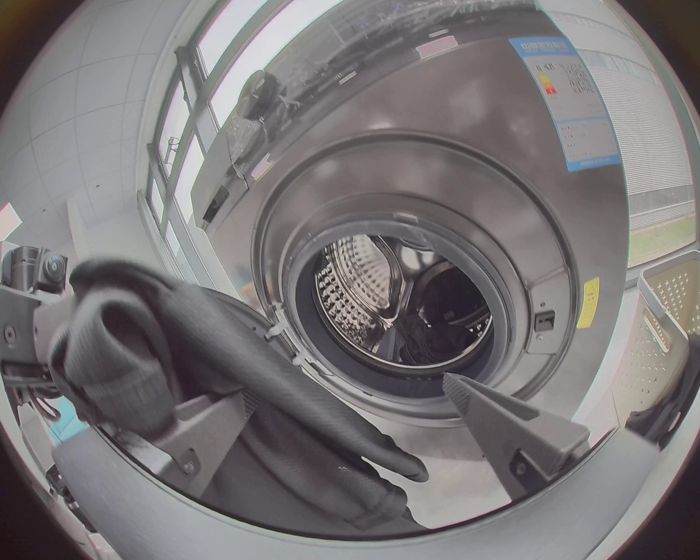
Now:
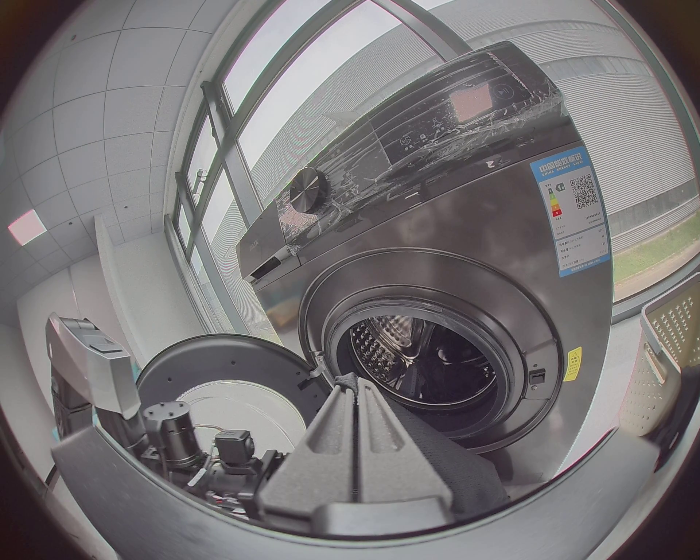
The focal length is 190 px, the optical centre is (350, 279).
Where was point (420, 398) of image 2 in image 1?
[399, 361]
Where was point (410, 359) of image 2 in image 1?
[389, 321]
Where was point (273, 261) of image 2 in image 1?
[222, 193]
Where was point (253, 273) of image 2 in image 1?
[204, 216]
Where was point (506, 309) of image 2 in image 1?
[503, 219]
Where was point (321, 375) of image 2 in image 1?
[282, 333]
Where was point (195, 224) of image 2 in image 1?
[168, 196]
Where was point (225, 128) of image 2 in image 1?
[197, 91]
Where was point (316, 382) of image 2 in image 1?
[277, 341]
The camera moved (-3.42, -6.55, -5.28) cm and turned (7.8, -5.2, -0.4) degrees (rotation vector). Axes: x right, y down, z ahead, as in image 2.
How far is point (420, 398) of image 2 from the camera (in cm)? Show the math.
In image 1: (399, 361)
Lens distortion: too large to triangulate
Depth by eye ≈ 40.2 cm
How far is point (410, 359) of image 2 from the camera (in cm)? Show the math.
In image 1: (389, 321)
Lens distortion: small
With the camera's turn undone = (389, 321) rotated by (-7.8, 5.2, 0.4) degrees = (409, 351)
Disparity in y = 351 − 359 = -8 px, too small to triangulate
Depth by eye ≈ 61.0 cm
